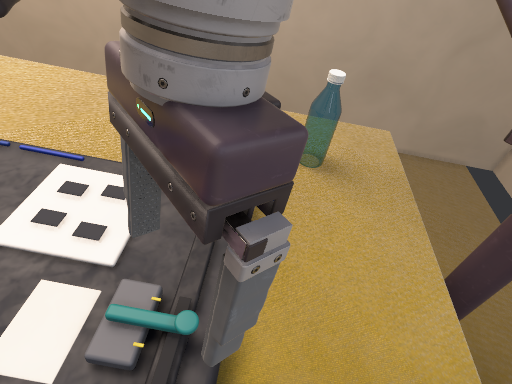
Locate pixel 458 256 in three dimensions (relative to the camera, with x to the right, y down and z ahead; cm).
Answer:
(103.3, 32.9, 161.5)

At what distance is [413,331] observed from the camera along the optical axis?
48.8cm

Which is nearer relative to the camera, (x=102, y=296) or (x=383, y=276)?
(x=102, y=296)

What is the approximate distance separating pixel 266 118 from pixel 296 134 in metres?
0.014

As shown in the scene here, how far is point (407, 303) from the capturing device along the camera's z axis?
52.2 cm

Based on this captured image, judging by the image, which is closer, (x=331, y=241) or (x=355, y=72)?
(x=331, y=241)

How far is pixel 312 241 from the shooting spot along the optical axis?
58.9 cm

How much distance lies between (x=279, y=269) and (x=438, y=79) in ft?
6.242

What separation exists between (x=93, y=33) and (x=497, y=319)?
103.86 inches

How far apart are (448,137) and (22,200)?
2.371m

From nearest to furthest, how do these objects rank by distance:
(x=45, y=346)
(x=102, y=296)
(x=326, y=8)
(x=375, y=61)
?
1. (x=45, y=346)
2. (x=102, y=296)
3. (x=326, y=8)
4. (x=375, y=61)

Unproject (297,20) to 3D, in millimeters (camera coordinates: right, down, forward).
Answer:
(233, -964, 1778)

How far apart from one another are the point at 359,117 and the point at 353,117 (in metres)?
0.039

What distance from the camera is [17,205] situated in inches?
19.46

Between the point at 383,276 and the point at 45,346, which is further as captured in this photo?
the point at 383,276

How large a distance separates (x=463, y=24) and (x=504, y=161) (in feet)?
3.390

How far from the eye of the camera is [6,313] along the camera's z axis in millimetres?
378

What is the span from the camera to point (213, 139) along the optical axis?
10.6 cm

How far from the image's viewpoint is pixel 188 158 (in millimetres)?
119

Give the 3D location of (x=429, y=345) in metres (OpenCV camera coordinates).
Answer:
(0.260, 0.230, 0.475)

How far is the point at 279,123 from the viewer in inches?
4.95

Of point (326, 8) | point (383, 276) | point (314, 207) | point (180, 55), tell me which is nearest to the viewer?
point (180, 55)

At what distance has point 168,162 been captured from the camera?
13.8 cm
